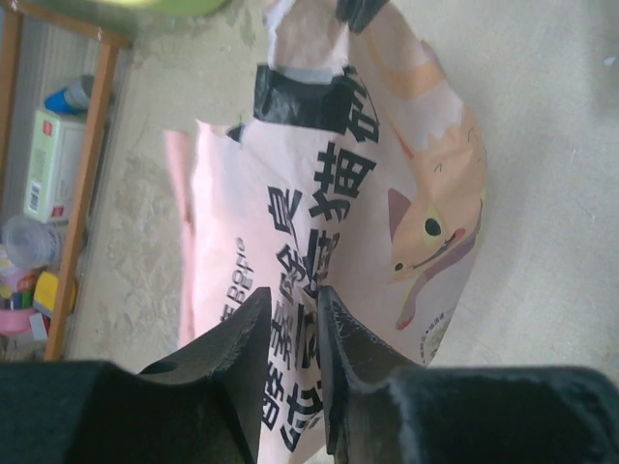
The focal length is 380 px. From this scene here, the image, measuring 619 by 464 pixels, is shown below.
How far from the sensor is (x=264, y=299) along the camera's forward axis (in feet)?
0.45

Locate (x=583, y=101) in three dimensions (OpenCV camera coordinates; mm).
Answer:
(177, -88, 245)

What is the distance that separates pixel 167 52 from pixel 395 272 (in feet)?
1.10

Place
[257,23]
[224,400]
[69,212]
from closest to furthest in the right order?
[224,400]
[257,23]
[69,212]

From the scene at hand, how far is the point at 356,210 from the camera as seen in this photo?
5.78 inches

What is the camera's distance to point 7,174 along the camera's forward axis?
0.48 metres

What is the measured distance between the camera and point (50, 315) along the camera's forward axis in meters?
0.46

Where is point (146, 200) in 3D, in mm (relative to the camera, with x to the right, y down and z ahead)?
(-181, -37, 404)

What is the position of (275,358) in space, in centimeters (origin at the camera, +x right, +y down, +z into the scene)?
(-1.5, 4.8, 14.6)

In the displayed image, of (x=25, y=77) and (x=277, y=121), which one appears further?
(x=25, y=77)

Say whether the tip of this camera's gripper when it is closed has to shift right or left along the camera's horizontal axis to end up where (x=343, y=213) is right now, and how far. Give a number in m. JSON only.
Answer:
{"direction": "right", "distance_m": 0.019}

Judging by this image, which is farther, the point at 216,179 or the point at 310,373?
the point at 216,179

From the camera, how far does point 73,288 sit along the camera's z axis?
45.7 cm

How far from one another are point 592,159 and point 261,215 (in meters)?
0.23

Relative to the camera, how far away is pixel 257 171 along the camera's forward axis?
14.4 cm

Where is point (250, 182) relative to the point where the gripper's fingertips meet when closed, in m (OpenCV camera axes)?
(-0.017, -0.046, 0.002)

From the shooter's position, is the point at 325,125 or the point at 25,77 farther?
the point at 25,77

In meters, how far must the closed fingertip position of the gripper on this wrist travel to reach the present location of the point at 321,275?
0.02

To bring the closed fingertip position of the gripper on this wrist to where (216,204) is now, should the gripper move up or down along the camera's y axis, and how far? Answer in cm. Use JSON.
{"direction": "up", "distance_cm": 3.9}

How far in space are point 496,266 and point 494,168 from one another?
71mm

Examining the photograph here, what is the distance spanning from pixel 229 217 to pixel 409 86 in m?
0.10

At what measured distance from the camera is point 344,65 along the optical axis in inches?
5.23

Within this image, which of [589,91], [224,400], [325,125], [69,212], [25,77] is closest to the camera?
[224,400]

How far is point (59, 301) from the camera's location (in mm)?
432

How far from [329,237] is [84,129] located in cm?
36.2

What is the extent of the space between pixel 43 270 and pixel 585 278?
55.5 cm

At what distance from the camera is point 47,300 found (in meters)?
0.45
